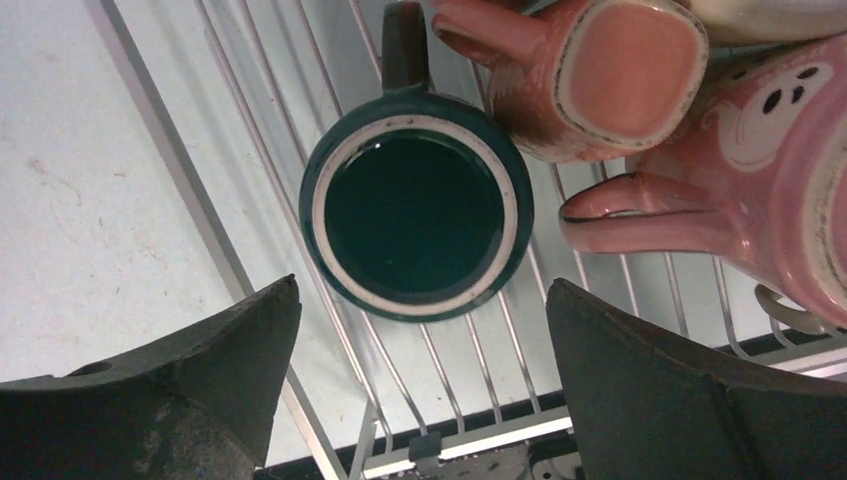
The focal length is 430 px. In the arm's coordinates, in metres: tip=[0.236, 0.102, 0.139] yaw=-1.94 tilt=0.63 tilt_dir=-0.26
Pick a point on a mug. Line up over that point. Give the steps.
Mug: at (419, 209)
Where the gripper would land: (422, 287)
Offset right in the image ~ -0.002 m
Offset up in the image ~ 0.027 m
Image right, in the arm's axes = (cos(yaw), sin(yaw)) = (cos(-1.94), sin(-1.94)) = (-0.361, -0.933)
Image up, in the arm's axes = (-sin(yaw), cos(yaw)) = (0.933, -0.361)
Move = offset right * image right + offset up * image up = -0.002 * (-0.361, -0.933) + 0.027 * (0.933, -0.361) = (0.026, -0.008) m
New position = tip + move = (0.236, 0.102) + (0.026, -0.008) = (0.262, 0.094) m
Length of the move = sqrt(0.026**2 + (-0.008)**2) = 0.027 m
Lined up before moving (within 0.02 m)? 0.027 >= 0.02, so no
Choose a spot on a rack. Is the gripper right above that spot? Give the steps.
Rack: at (515, 430)
Where the gripper would land: (422, 287)
Offset right in the image ~ 0.048 m
Offset up in the image ~ -0.112 m
Image right, in the arm's axes = (cos(yaw), sin(yaw)) = (cos(-1.94), sin(-1.94)) = (-0.361, -0.933)
Image up, in the arm's axes = (-sin(yaw), cos(yaw)) = (0.933, -0.361)
Move = offset right * image right + offset up * image up = 0.048 * (-0.361, -0.933) + (-0.112) * (0.933, -0.361) = (-0.122, -0.004) m
New position = tip + move = (0.236, 0.102) + (-0.122, -0.004) = (0.114, 0.098) m
Length of the move = sqrt((-0.122)**2 + (-0.004)**2) = 0.122 m
Lined up (within 0.02 m)? 0.122 >= 0.02, so no
